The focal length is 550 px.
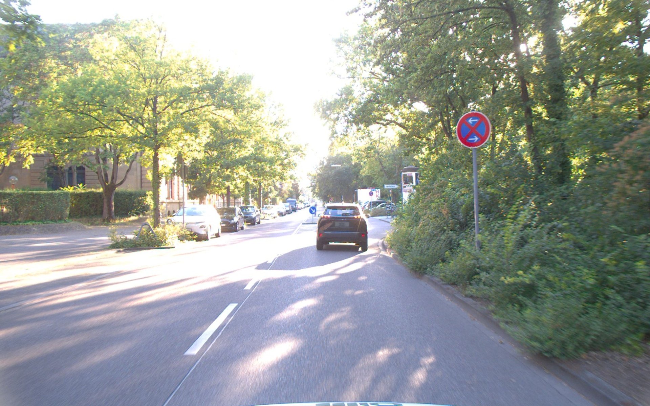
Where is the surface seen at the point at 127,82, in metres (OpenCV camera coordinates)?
(-7.47, -4.12, 20.08)

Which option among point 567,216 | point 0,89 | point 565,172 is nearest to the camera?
point 567,216

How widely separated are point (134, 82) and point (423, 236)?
581 inches

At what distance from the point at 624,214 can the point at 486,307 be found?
211 cm

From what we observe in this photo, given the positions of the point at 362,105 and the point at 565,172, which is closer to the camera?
the point at 565,172

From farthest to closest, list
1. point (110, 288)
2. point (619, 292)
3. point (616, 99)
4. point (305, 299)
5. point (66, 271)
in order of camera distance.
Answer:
point (66, 271) > point (110, 288) > point (305, 299) > point (616, 99) > point (619, 292)

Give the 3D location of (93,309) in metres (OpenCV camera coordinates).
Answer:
(-3.58, 1.58, 8.26)

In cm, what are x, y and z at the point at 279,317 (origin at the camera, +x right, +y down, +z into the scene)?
(-69, 153, 746)

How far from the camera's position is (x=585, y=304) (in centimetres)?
595

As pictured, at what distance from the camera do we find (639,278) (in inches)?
217

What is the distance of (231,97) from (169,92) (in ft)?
17.3

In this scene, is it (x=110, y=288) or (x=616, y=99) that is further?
(x=110, y=288)

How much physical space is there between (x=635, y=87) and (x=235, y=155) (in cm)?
3095

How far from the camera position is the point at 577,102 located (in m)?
11.1

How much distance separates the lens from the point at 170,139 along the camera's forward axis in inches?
793

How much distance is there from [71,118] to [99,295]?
13.9 m

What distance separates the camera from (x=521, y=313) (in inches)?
227

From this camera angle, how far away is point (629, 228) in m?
6.04

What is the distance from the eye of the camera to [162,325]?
272 inches

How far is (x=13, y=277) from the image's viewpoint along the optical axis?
1205 centimetres

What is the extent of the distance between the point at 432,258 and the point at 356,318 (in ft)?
15.3

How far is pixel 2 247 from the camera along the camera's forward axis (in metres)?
20.1

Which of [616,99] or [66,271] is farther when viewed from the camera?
[66,271]
